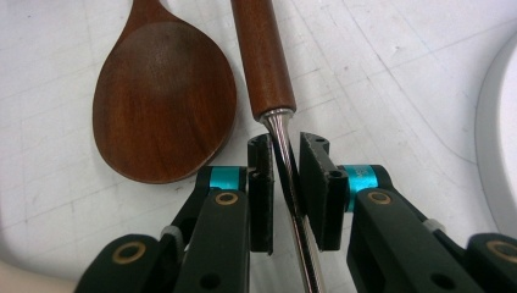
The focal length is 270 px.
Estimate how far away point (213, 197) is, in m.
0.069
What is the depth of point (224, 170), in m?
0.081
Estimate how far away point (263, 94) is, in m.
0.086
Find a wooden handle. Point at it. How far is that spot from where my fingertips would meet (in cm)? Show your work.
Where the fingertips would meet: pixel (279, 161), depth ≈ 11.2 cm
Wooden handle: pixel (270, 88), depth ≈ 8.6 cm
Ahead = object depth - fingertip depth = 8.6 - 11.2 = -2.6 cm
Right of the fingertips ≈ -0.5 cm
Down from the fingertips ≈ -2.5 cm
Distance = sqrt(ahead^2 + right^2 + down^2) = sqrt((-2.6)^2 + (-0.5)^2 + (-2.5)^2) = 3.6 cm
